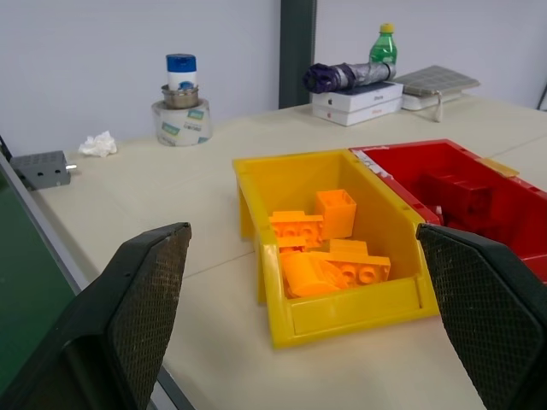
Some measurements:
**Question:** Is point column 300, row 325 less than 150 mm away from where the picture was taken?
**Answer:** No

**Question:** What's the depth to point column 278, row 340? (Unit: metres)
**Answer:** Around 0.204 m

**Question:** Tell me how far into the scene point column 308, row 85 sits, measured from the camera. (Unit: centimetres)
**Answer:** Around 64.3 cm

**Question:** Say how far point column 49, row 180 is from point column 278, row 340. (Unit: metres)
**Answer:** Around 0.395 m

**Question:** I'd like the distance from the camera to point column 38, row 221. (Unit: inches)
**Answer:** Around 9.7 in

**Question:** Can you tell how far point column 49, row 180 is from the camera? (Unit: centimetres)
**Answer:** Around 43.8 cm

